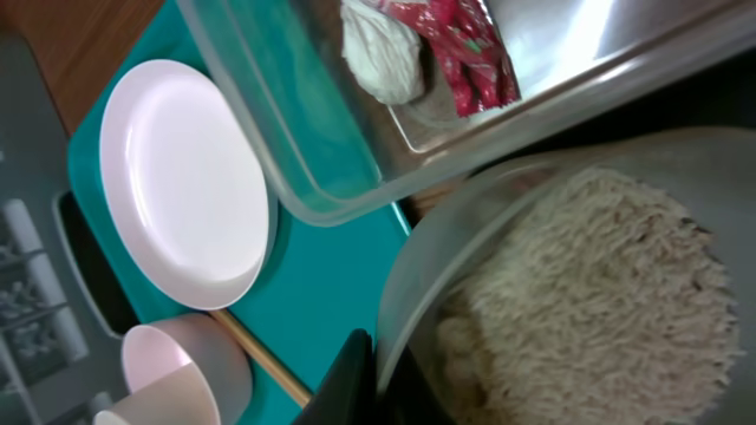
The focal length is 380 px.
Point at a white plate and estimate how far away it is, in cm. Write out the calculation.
Location: (193, 206)
Opposite edges: (123, 77), (241, 295)
Size in the image = sqrt((241 - 123)**2 + (295 - 77)**2) = 248 px
Actual size ~ 18.0 cm
Distance from the camera = focal length * actual size / size in the image = 380 * 18.0 / 248 = 27.6 cm
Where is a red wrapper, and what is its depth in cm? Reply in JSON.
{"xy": [453, 23], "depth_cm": 16.1}
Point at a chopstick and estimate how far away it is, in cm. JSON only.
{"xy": [279, 373], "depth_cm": 29.8}
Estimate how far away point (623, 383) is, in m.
0.115
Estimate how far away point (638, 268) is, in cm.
11.1
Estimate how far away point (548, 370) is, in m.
0.114
